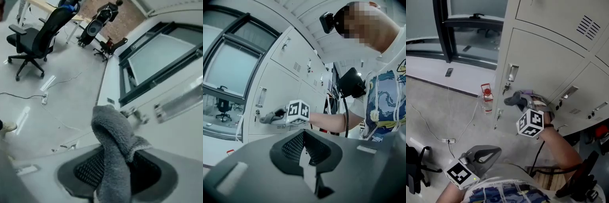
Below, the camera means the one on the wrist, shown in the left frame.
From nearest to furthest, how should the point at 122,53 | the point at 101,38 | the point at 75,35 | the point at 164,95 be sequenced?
the point at 164,95 < the point at 75,35 < the point at 122,53 < the point at 101,38

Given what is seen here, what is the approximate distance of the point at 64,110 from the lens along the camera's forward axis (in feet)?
3.95

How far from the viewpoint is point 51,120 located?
3.369 ft

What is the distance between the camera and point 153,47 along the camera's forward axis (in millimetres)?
1697

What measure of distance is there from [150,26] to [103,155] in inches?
163.07

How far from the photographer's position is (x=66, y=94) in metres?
1.36

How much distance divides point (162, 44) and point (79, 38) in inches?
98.38

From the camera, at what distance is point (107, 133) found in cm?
9.5

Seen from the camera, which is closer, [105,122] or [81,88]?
[105,122]

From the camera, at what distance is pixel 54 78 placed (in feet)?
4.46

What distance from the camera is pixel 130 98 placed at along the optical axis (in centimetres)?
145.0

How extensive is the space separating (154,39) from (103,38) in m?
2.62

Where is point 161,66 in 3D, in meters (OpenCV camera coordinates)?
(1.056, -0.654, 1.196)

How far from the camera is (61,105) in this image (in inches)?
47.80

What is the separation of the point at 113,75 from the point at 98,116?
2.14m

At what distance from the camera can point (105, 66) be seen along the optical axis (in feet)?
9.18

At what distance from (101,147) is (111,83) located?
1.83m

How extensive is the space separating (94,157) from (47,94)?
1307mm

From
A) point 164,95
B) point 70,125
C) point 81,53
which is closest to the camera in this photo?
point 164,95

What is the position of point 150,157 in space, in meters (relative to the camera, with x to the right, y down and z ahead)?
(0.043, 0.052, 0.060)

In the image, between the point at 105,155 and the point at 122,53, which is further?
the point at 122,53

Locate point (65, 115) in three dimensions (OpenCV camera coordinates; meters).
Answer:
(-0.514, 0.195, 1.166)

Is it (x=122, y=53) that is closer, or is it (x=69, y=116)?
(x=69, y=116)
